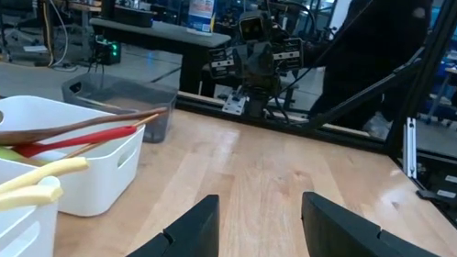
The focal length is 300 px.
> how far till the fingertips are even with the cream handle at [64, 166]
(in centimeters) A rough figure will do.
15
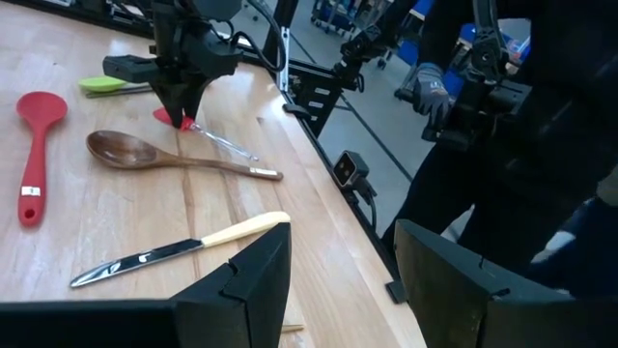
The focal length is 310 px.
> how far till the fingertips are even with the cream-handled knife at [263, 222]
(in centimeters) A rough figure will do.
22
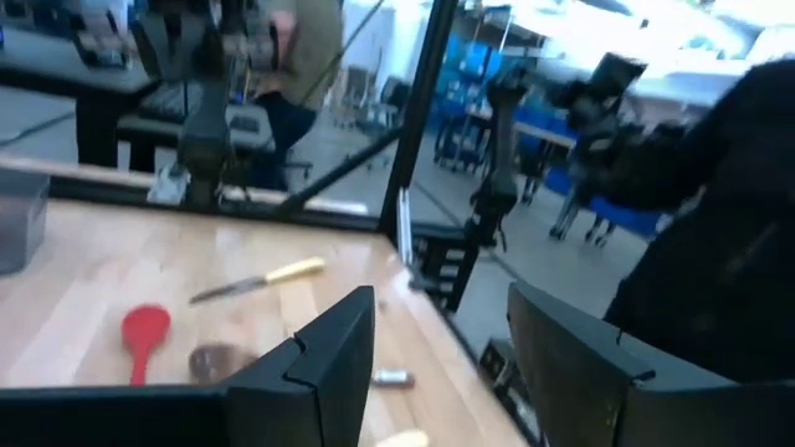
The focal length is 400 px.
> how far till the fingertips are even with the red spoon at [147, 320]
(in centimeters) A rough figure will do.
26
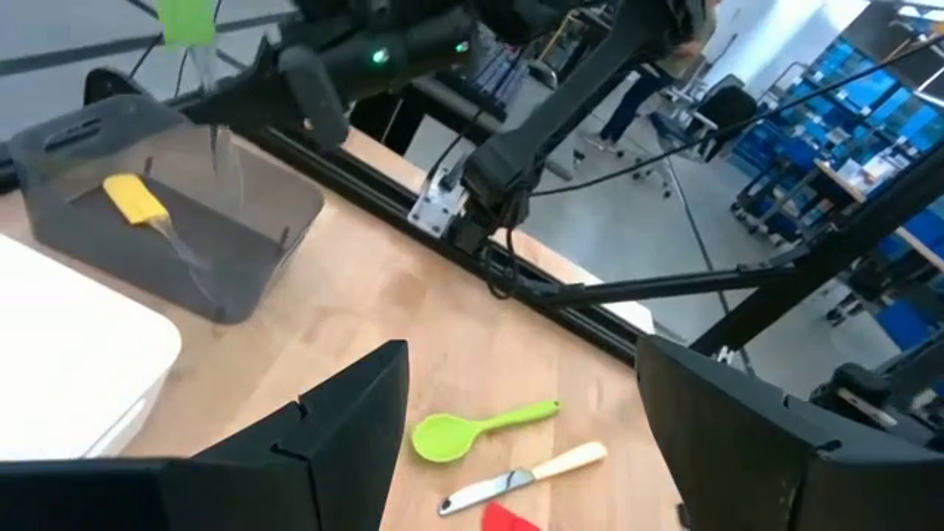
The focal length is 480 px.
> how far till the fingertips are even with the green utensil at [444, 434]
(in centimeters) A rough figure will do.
25
